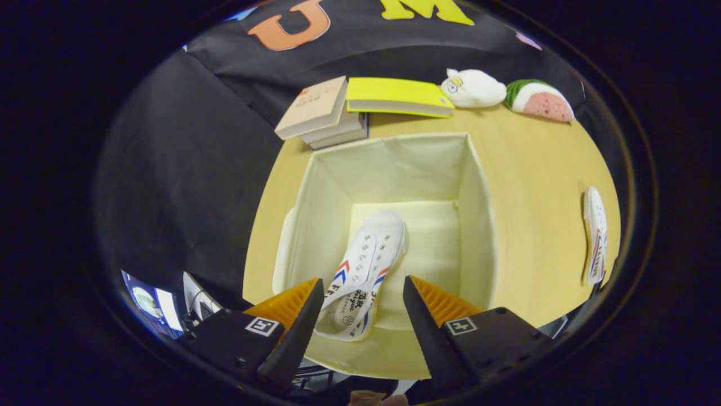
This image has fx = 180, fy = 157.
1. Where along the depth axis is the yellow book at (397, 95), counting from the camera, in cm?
34.6
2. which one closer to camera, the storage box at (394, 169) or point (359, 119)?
storage box at (394, 169)
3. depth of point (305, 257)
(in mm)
213
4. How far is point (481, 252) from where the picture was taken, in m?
0.155
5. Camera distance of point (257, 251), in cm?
39.5
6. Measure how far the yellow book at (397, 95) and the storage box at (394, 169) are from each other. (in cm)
26.9
